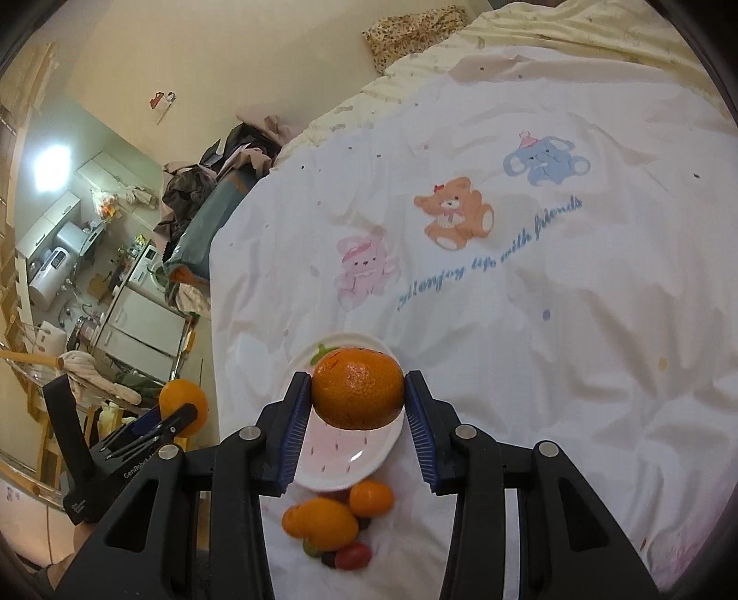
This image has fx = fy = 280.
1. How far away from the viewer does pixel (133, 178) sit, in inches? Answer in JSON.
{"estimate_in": 87.8}
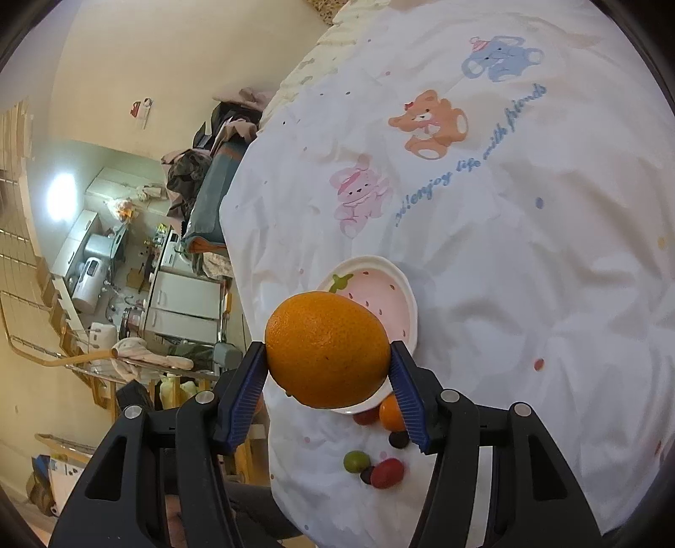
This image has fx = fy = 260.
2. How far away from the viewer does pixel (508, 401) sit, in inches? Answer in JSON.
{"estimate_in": 6.0}
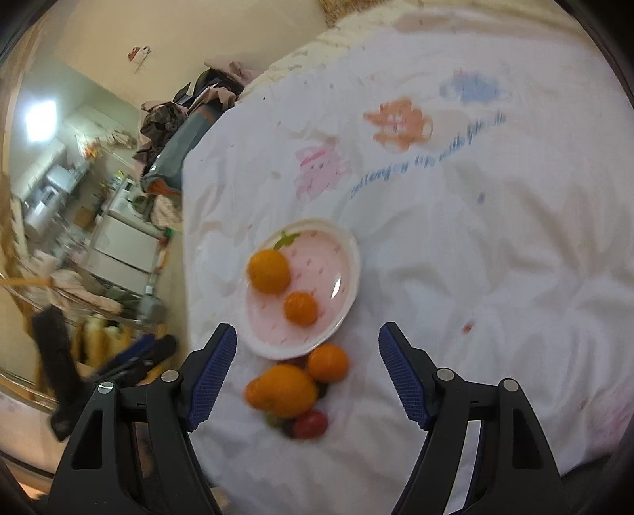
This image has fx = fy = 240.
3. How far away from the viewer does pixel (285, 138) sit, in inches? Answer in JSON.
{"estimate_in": 19.8}
